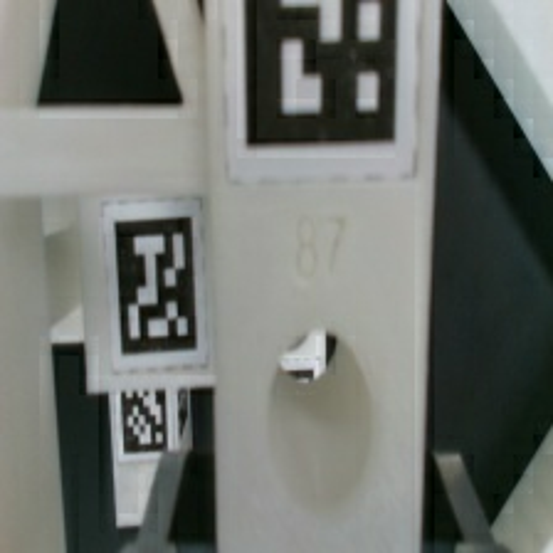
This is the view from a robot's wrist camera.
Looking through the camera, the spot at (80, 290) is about 4.6 inches away.
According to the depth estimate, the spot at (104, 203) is 3.9 inches from the camera.
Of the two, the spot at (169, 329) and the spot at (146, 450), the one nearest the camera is the spot at (169, 329).
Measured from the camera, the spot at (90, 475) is 8.4 inches away.
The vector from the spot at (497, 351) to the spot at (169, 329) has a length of 6.8 inches.
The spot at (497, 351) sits 7.9 inches from the camera.
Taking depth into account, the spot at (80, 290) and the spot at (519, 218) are 7.7 inches apart.
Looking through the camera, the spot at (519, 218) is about 7.7 inches away.
